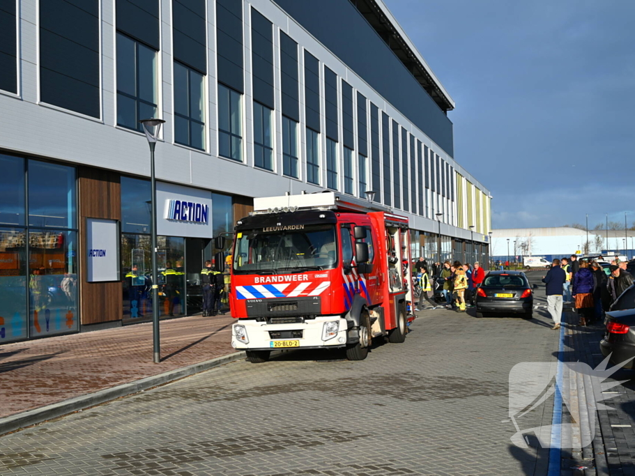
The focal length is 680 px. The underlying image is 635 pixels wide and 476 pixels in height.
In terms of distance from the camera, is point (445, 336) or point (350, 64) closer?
point (445, 336)

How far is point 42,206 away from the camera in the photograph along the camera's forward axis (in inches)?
660

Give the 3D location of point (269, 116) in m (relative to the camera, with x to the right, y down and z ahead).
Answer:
(-2.06, -5.21, 29.05)

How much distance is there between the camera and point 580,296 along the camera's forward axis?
19.0 meters

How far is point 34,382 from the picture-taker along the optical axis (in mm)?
10260

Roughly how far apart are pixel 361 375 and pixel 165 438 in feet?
14.8

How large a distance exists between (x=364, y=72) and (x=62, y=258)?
30.4 meters

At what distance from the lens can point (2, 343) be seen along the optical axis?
15.4 m

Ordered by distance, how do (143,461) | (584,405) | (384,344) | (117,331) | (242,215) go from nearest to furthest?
(143,461) < (584,405) < (384,344) < (117,331) < (242,215)

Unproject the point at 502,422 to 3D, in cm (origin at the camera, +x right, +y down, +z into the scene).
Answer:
(202, 202, 746)

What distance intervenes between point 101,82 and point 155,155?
10.1 feet

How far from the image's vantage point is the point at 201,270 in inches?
950

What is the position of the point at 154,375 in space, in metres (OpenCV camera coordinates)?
(-2.62, 2.20, 10.89)

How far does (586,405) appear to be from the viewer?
825 cm

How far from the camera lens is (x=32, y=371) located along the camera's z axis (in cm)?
1144

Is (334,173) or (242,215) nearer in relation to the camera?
(242,215)

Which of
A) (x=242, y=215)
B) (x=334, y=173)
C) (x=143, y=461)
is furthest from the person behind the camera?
(x=334, y=173)

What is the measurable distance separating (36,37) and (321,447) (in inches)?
538

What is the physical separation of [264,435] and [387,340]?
9.33m

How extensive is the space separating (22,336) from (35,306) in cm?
80

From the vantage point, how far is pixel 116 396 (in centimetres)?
959

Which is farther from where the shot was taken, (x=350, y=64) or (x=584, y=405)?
(x=350, y=64)

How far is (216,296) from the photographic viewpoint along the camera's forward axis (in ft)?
78.4
